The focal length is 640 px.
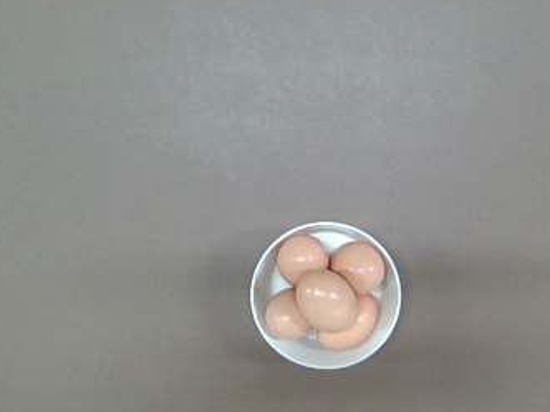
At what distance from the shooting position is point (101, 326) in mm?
564

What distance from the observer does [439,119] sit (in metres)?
0.526

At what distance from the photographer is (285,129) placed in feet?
1.766

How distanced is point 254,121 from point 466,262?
21.4 centimetres

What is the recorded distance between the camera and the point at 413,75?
20.68 inches

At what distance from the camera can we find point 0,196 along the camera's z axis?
1.852ft

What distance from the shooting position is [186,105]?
54.5 cm

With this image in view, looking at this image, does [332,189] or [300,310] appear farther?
[332,189]

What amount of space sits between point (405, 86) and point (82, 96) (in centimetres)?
26.6

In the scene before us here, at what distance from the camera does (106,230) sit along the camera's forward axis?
1.830 ft

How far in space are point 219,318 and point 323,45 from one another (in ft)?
0.804

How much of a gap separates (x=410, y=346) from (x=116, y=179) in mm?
286

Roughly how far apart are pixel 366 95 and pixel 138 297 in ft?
0.847

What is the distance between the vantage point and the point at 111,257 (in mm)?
559

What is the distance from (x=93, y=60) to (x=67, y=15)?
1.61 inches

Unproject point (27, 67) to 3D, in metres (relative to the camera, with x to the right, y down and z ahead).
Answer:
(-0.202, -0.113, 0.555)

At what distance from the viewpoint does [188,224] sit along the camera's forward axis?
551mm

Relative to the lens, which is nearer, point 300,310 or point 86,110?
point 300,310

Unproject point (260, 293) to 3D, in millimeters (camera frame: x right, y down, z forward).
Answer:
(-11, 71, 518)

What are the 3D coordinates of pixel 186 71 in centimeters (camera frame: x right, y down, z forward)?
(-7.1, -10.9, 54.3)
